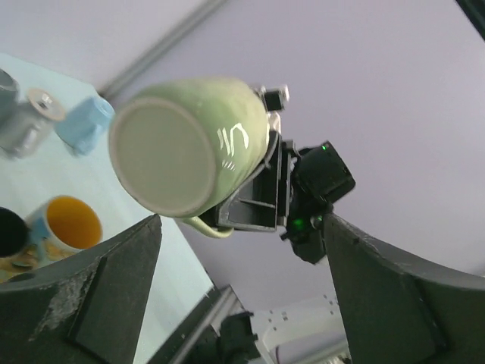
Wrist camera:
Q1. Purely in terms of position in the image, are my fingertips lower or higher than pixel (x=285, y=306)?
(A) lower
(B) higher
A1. B

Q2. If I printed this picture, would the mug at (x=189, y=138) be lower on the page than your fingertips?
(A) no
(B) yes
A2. A

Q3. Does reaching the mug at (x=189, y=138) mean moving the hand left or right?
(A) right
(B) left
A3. B

